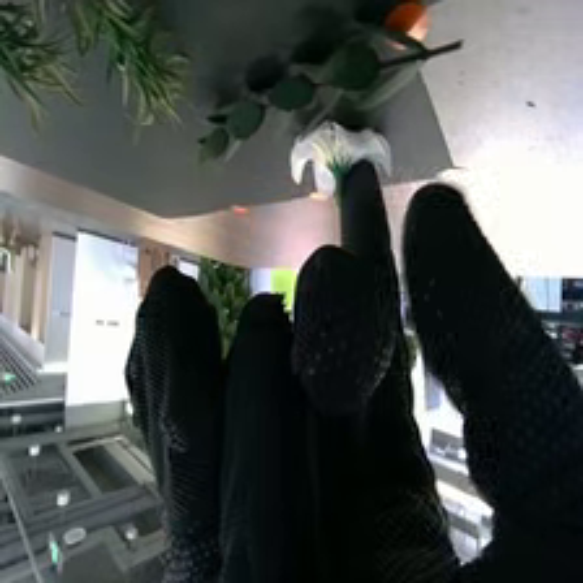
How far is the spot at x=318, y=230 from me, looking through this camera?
~11.6 inches.

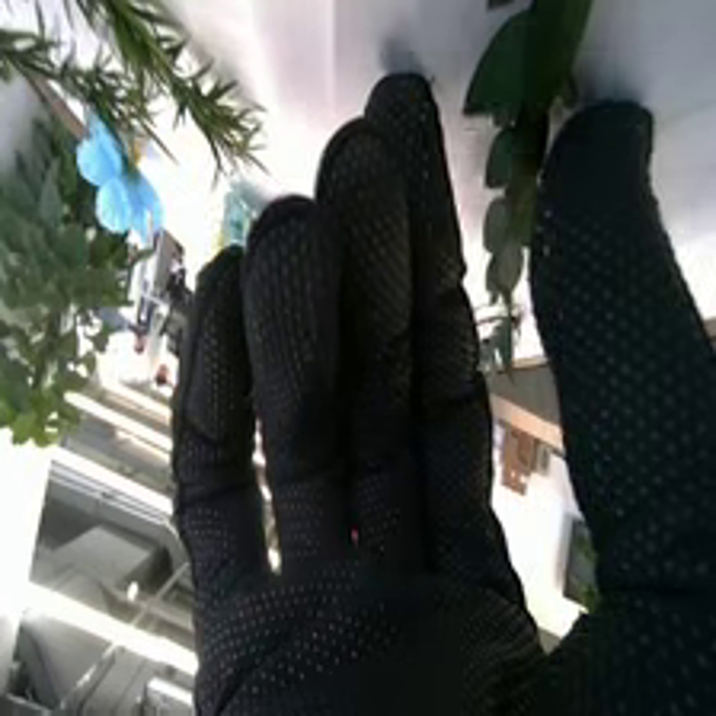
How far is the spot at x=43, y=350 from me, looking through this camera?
~92.8 inches.

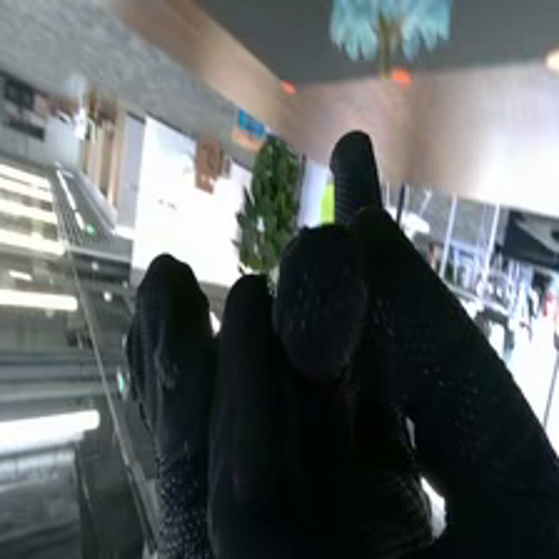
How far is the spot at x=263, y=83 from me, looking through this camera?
~11.7 inches.

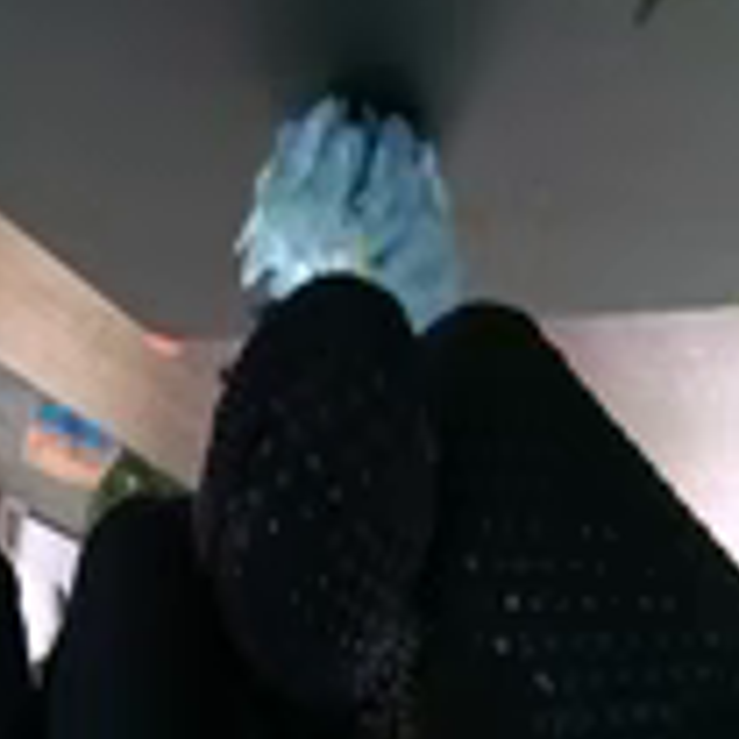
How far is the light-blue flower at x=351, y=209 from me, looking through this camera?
~6.5 inches.

